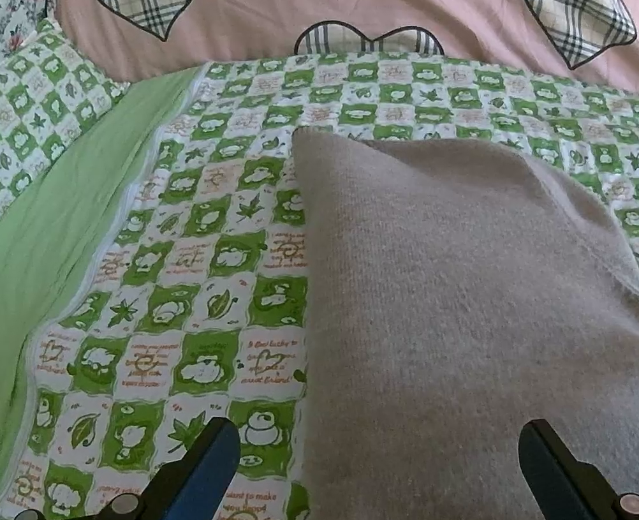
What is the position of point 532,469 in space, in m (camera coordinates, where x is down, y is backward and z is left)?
(0.057, -0.086, -0.058)

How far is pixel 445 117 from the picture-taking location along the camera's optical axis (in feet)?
1.29

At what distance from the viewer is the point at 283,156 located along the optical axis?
0.37 meters

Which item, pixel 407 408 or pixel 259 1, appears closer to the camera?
pixel 407 408

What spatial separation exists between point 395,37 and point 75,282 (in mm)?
475

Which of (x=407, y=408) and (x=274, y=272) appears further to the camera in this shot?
(x=274, y=272)

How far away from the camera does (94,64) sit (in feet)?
1.72

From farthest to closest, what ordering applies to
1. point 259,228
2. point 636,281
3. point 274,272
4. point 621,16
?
point 621,16 > point 259,228 > point 274,272 > point 636,281

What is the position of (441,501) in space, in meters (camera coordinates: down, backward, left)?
(0.090, -0.122, -0.044)

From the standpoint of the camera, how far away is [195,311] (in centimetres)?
26.1

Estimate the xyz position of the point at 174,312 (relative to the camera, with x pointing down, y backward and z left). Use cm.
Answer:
(3.4, -26.3, 10.3)

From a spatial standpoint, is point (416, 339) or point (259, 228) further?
point (259, 228)

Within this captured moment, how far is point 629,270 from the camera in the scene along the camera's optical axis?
0.20 meters

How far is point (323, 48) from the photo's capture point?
1.627 feet

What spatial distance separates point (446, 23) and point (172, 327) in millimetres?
492

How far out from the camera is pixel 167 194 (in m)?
0.36

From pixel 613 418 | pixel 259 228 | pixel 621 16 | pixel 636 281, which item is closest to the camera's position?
pixel 613 418

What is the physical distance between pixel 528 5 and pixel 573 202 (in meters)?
0.36

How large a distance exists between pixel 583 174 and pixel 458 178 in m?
0.20

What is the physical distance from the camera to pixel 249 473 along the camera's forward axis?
0.588ft

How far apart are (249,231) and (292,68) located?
0.29m

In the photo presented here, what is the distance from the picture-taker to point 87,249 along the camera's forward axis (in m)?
0.33

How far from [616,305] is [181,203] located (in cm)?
35.2
